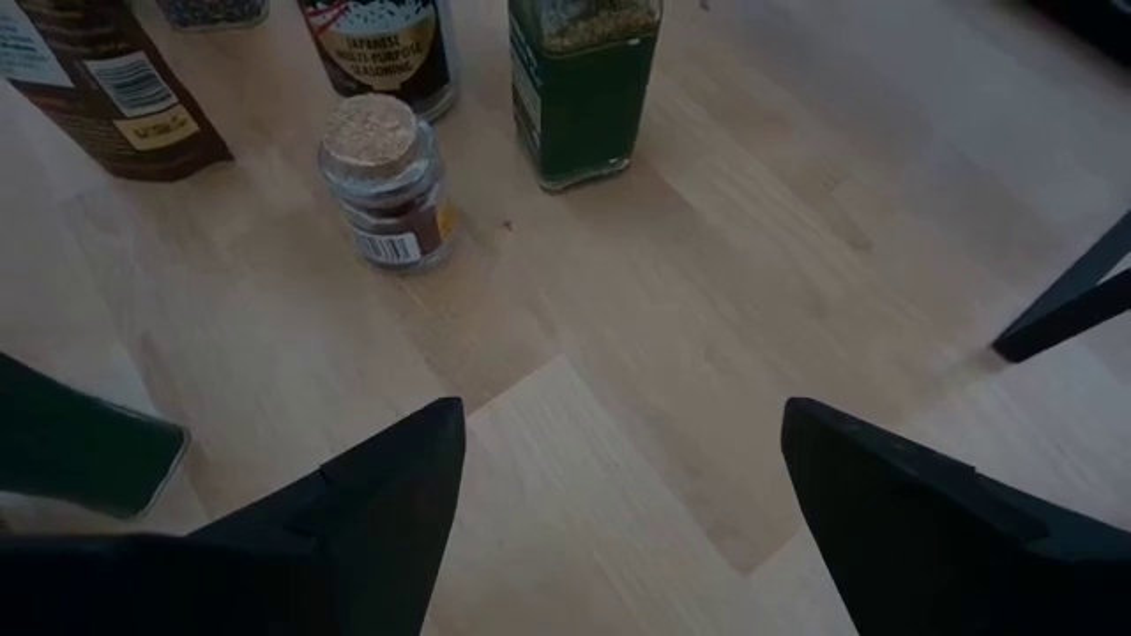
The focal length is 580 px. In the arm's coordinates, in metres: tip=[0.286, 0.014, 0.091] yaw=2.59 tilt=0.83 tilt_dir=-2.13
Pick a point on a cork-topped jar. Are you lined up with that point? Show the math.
Cork-topped jar: at (379, 149)
Going straight down, the gripper lands at: (600, 504)
Gap right in the image ≈ -0.072 m
Gap up in the image ≈ 0.099 m
Image right, in the arm's axes = (cos(yaw), sin(yaw)) = (cos(2.59), sin(2.59)) = (-0.852, 0.524)
Image up, in the arm's axes = (-sin(yaw), cos(yaw)) = (-0.524, -0.852)
Move = gap right × image right + gap up × image up = -0.072 × (-0.852, 0.524) + 0.099 × (-0.524, -0.852) = (0.009, -0.122) m
Target = tip + move = (0.286, 0.014) + (0.009, -0.122) = (0.295, -0.108) m
Distance to move = √(0.009² + (-0.122)²) = 0.122 m
Lined up (within 0.02 m)? 0.122 ≥ 0.02, so no
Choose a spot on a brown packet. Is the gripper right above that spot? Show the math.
Brown packet: at (83, 64)
Going straight down, the gripper lands at: (600, 504)
Gap right in the image ≈ -0.178 m
Gap up in the image ≈ 0.132 m
Image right, in the arm's axes = (cos(yaw), sin(yaw)) = (cos(2.59), sin(2.59)) = (-0.852, 0.524)
Image up, in the arm's axes = (-sin(yaw), cos(yaw)) = (-0.524, -0.852)
Move = gap right × image right + gap up × image up = -0.178 × (-0.852, 0.524) + 0.132 × (-0.524, -0.852) = (0.082, -0.206) m
Target = tip + move = (0.286, 0.014) + (0.082, -0.206) = (0.368, -0.192) m
Distance to move = √(0.082² + (-0.206)²) = 0.222 m
Lined up (within 0.02 m)? 0.222 ≥ 0.02, so no
